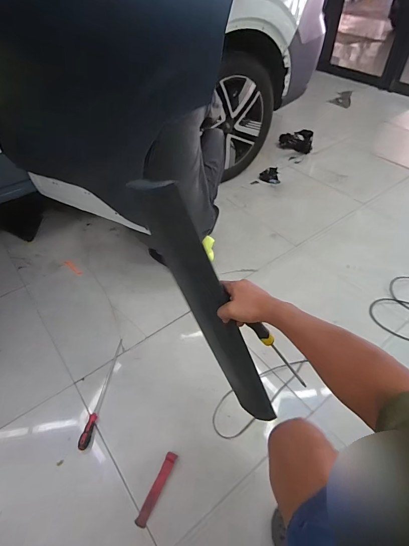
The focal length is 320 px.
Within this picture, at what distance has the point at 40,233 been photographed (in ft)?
6.05

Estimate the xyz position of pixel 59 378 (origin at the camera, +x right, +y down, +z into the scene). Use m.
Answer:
(-0.550, 0.401, 1.212)

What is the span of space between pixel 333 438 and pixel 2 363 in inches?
49.03

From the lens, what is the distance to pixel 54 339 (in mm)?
1352

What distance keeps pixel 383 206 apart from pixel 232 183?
93.1 centimetres

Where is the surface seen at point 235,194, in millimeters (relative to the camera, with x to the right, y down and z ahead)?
(194, -495, 2011)

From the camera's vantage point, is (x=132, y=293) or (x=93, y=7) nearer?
(x=93, y=7)

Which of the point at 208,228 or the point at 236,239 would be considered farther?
the point at 236,239

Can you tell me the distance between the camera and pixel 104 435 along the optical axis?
41.76 inches

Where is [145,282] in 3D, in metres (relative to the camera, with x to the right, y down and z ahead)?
(-0.267, 0.044, 1.447)

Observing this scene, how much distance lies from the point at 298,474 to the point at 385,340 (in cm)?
91.5

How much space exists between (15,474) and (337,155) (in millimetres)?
2510

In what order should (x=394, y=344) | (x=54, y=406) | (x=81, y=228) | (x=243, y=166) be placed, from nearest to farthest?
1. (x=54, y=406)
2. (x=394, y=344)
3. (x=81, y=228)
4. (x=243, y=166)

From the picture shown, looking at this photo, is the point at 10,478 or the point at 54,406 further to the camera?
the point at 54,406

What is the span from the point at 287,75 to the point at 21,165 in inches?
62.62

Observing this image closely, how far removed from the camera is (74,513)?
0.93m

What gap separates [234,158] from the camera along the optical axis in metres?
2.09

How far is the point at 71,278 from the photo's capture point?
4.981ft

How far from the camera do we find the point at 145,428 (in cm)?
105.5

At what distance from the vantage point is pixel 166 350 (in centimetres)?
122.0

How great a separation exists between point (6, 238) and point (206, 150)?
123.7 centimetres

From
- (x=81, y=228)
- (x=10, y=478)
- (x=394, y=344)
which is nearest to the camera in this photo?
(x=10, y=478)

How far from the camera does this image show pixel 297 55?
1878mm
